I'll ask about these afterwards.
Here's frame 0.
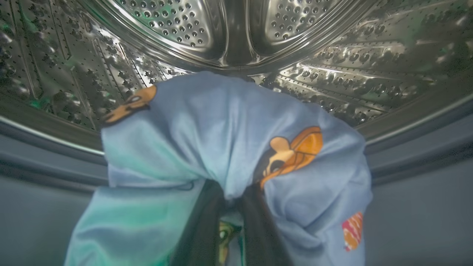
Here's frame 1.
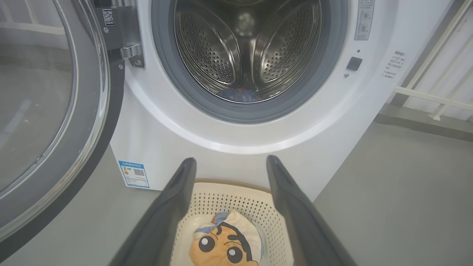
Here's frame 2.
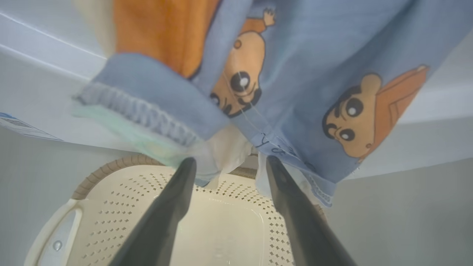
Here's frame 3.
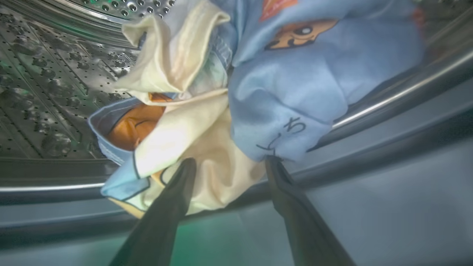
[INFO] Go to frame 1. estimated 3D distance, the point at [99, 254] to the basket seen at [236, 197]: 14.3 inches
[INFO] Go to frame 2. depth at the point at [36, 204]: 10.7 inches
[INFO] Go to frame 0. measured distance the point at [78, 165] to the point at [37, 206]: 1.4 inches
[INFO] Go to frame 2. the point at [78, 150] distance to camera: 12.2 inches
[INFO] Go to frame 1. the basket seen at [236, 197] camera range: 19.7 inches
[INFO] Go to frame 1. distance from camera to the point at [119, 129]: 16.0 inches
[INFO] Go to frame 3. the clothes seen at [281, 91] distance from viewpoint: 2.7 inches
